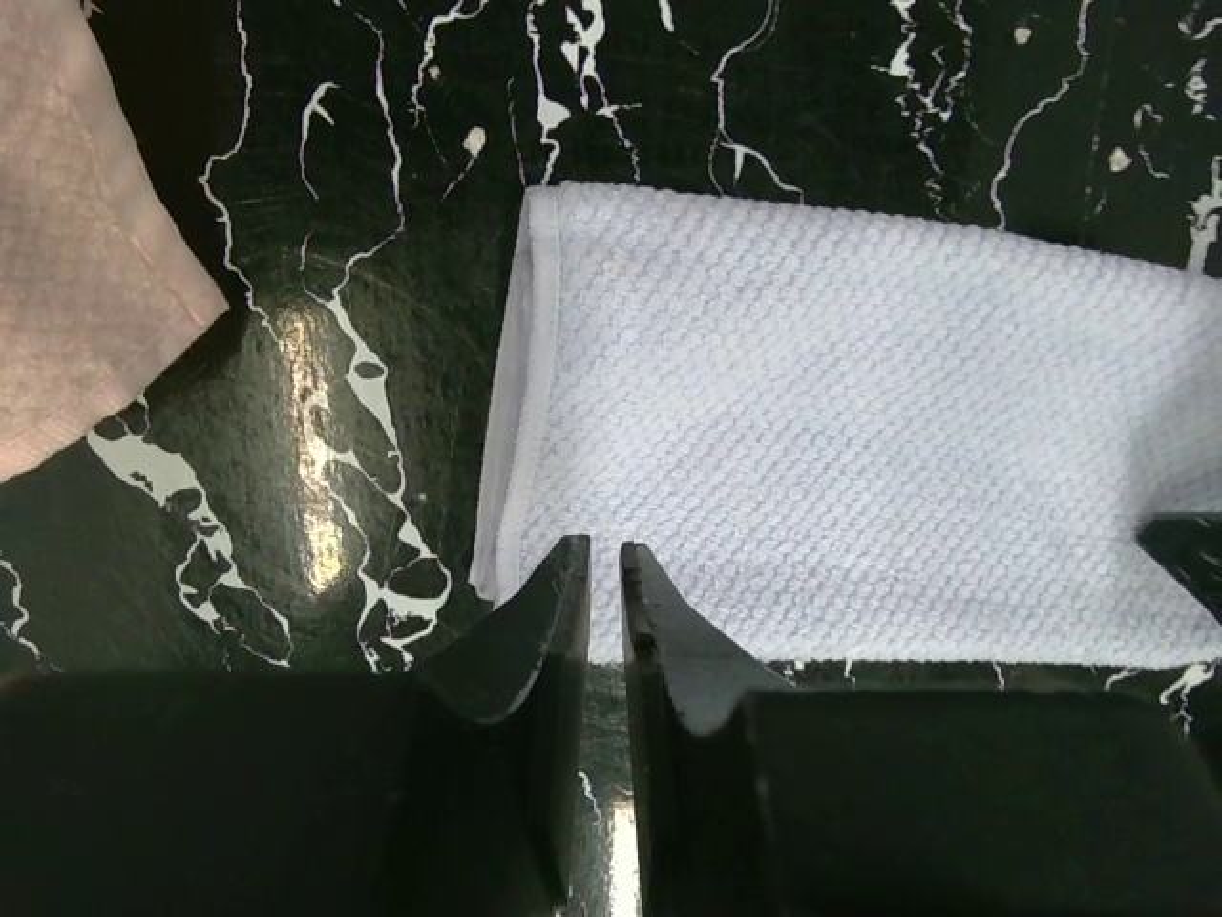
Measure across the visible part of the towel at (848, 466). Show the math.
Real size ≈ 12.7 cm
Edges: (846, 658), (851, 213)
Apparent size = √((851 − 846)² + (658 − 213)²) = 445 px
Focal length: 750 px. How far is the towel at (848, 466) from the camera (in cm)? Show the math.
Depth = focal length × real size ÷ apparent size = 750 × 12.7 ÷ 445 = 21.4 cm
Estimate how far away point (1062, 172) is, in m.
0.218
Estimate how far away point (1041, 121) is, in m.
0.213
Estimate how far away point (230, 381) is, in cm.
19.4
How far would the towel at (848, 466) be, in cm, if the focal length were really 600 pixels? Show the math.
Depth = focal length × real size ÷ apparent size = 600 × 12.7 ÷ 445 = 17.1 cm
